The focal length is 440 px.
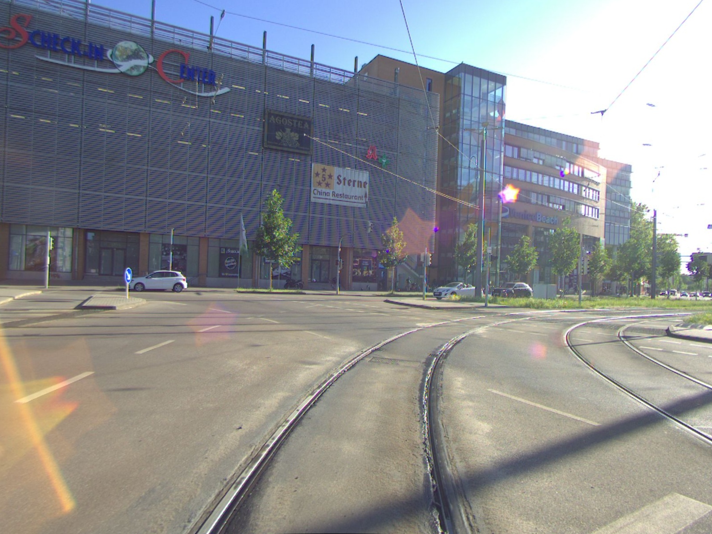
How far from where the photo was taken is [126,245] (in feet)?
135

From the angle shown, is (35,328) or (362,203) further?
(362,203)

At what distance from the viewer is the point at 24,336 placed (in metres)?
7.10

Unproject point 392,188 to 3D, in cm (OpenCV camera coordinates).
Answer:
(432, -897, 5225)

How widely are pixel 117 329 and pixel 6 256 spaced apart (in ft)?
117

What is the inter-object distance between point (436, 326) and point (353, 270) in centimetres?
3728

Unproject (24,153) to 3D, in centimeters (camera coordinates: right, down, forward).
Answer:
(-2771, -916, 3543)

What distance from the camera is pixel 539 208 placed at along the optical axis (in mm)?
72595

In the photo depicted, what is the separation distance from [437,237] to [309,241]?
2235 cm

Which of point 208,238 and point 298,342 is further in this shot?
point 208,238

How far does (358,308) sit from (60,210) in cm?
3132

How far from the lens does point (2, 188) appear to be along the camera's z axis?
3453 centimetres

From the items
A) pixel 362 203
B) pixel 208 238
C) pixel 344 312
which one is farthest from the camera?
pixel 362 203

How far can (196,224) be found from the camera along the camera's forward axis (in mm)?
41448

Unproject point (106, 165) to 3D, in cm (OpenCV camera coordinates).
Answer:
(-2207, -860, 3783)

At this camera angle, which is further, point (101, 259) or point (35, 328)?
point (101, 259)

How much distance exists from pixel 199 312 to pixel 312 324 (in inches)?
153

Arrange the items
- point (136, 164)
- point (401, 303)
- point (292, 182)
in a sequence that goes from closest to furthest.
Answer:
1. point (401, 303)
2. point (136, 164)
3. point (292, 182)

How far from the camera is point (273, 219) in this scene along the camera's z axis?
117 feet

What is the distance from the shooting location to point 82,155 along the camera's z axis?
3690 centimetres

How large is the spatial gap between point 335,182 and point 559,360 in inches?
1648

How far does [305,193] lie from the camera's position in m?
46.6

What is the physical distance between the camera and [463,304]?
25956 millimetres
